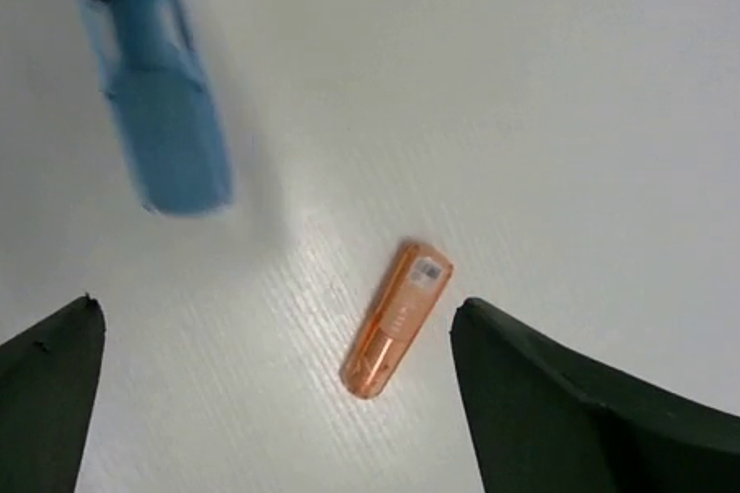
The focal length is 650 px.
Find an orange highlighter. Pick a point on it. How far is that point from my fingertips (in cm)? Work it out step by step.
Where the fingertips would meet: pixel (277, 311), depth ≈ 14.9 cm
Orange highlighter: pixel (397, 321), depth ≈ 32.7 cm
Ahead = object depth - fingertip depth = 32.7 - 14.9 = 17.8 cm
Right of the fingertips ≈ 5.7 cm
Down from the fingertips ≈ 3.1 cm
Distance = sqrt(ahead^2 + right^2 + down^2) = sqrt(17.8^2 + 5.7^2 + 3.1^2) = 18.9 cm
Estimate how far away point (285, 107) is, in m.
0.320
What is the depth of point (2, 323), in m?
0.311
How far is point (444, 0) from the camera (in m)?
0.326
